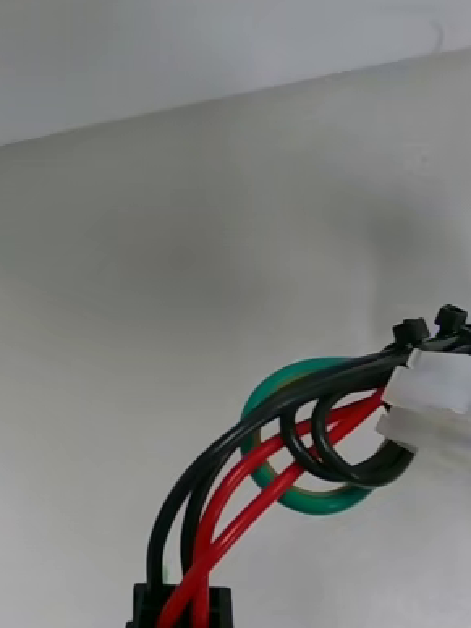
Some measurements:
[INFO] nearer of point 55,29 and point 133,462: point 55,29
[INFO] point 42,421 depth (from camera): 8.5 inches
[INFO] lens-to-point 371,159 distance: 8.7 inches
[INFO] point 415,52 camera depth: 8.4 inches
[INFO] point 62,81 z distance from camera: 7.1 inches
[INFO] point 279,80 camera distance: 8.4 inches
